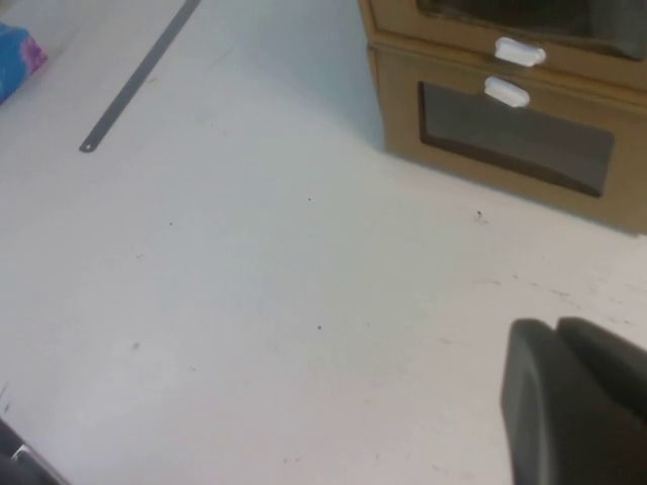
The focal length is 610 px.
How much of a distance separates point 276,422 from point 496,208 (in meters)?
0.30

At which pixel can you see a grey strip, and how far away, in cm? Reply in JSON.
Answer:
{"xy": [143, 76], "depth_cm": 92.2}

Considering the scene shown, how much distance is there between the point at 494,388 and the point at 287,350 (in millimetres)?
193

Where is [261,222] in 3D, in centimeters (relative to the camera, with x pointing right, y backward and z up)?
(-6.1, -69.2, 3.0)

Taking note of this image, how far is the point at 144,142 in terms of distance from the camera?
83.2cm

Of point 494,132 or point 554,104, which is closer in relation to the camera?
point 554,104

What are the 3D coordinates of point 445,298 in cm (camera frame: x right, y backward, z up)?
(12.2, -57.3, -4.6)

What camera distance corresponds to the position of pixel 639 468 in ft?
0.22

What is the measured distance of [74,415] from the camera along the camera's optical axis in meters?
0.61

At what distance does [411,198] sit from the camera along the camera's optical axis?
25.67 inches

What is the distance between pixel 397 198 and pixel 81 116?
51.8 cm

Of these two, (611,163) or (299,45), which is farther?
(299,45)

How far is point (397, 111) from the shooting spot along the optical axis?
1.991 ft

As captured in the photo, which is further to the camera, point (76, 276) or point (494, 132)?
point (76, 276)

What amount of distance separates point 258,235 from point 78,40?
58.4 cm

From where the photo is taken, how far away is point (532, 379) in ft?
0.32

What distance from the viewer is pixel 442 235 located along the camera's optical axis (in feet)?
2.02

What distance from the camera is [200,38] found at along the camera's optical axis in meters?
0.94
